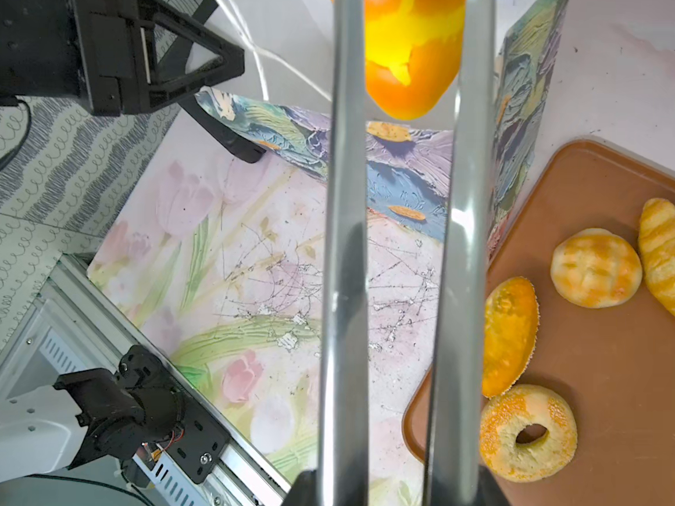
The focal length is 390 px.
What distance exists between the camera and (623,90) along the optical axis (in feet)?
1.33

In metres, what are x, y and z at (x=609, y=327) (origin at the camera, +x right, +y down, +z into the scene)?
(0.284, 0.073, 0.372)

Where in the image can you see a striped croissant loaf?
(407,18)

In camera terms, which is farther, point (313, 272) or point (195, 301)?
point (195, 301)

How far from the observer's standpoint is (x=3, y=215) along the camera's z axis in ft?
1.96

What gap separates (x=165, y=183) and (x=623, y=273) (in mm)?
617

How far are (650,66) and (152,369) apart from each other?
0.71 metres

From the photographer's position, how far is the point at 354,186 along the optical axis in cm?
7.2

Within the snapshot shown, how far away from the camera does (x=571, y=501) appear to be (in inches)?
14.13

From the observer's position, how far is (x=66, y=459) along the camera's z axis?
0.40 metres

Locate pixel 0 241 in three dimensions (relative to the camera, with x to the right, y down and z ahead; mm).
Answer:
(-463, -13, 612)

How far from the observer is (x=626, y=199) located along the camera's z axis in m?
0.39

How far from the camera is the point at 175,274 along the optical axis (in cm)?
60.0

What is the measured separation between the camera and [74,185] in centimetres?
64.6

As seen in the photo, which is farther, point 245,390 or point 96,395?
point 245,390

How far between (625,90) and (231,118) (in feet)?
1.38

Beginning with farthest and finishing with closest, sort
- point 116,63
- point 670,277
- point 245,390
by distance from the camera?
point 245,390 > point 670,277 > point 116,63

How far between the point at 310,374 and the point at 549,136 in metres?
0.39
